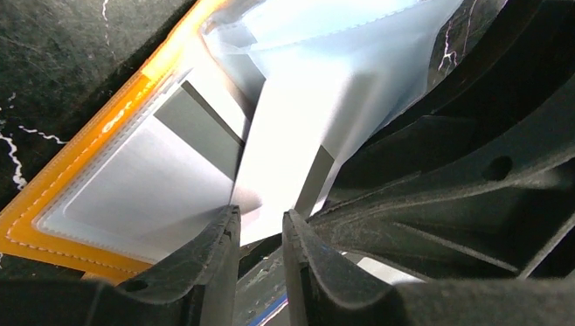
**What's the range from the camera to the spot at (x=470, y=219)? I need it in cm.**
14.4 centimeters

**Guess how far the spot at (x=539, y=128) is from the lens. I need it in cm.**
11.3 centimeters

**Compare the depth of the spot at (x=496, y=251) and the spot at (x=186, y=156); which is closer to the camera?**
The spot at (x=186, y=156)

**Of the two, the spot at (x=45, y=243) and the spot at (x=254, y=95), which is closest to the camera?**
The spot at (x=45, y=243)

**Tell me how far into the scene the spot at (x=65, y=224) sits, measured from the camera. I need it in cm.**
9.8 centimeters

